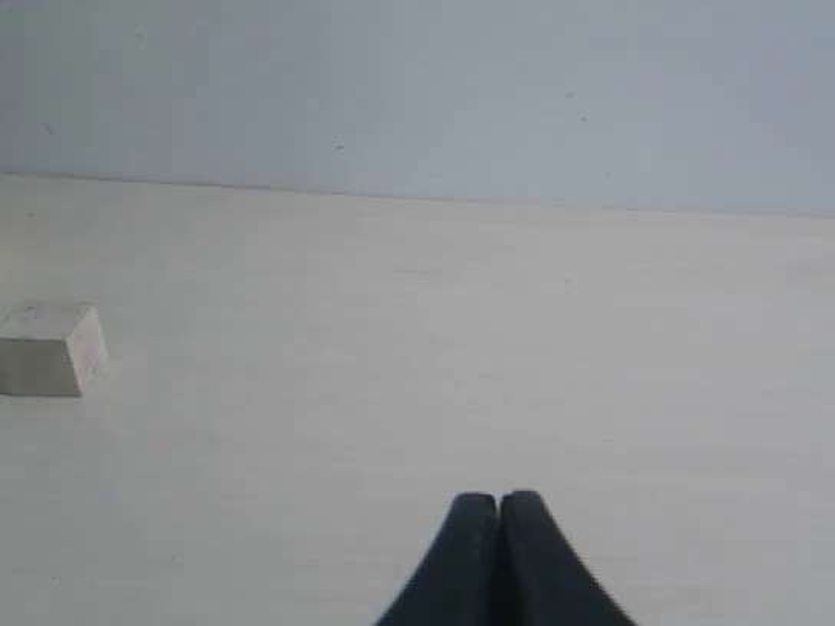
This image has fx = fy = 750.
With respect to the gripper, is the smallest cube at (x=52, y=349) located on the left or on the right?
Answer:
left
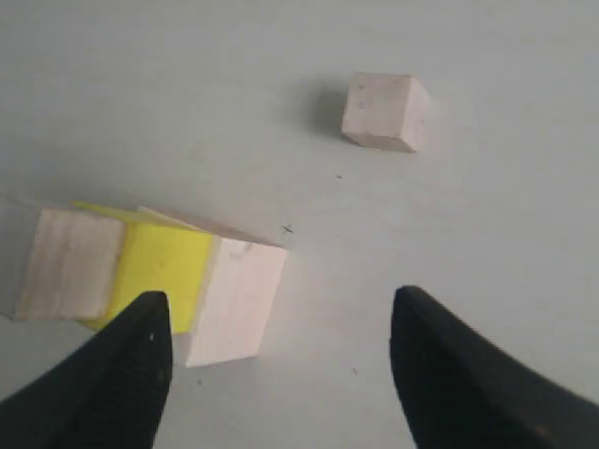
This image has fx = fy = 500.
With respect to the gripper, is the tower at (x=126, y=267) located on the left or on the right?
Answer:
left
